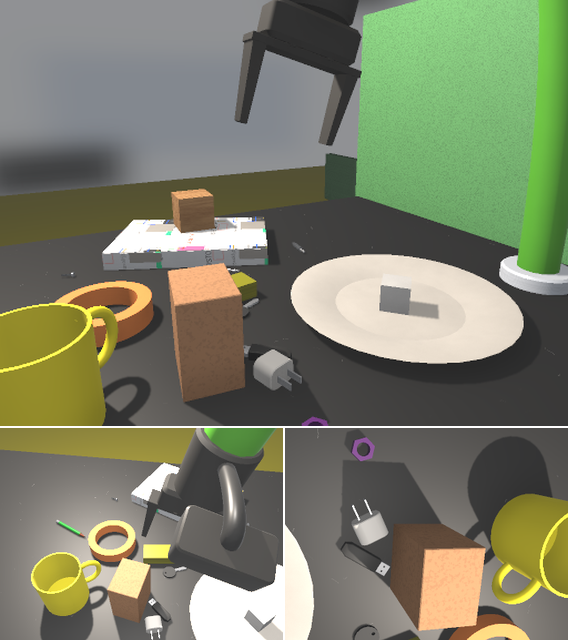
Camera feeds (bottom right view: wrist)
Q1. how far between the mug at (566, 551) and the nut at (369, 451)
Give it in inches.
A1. 9.7 in

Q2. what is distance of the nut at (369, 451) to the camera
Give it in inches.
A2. 12.4 in

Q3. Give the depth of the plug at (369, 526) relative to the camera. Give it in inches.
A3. 12.6 in

